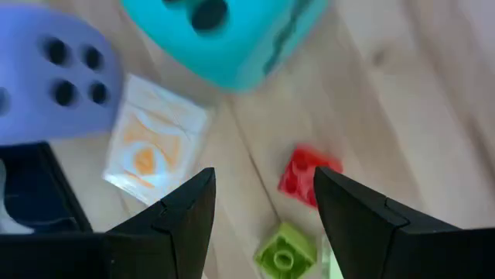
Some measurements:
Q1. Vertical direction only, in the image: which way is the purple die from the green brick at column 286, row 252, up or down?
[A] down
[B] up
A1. B

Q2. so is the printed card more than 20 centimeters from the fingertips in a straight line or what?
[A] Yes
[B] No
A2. B

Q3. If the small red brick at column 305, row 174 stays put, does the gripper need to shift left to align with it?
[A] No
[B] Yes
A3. A

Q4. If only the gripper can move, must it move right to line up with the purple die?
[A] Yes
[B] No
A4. B

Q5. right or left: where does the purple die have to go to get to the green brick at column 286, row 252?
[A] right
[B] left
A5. A

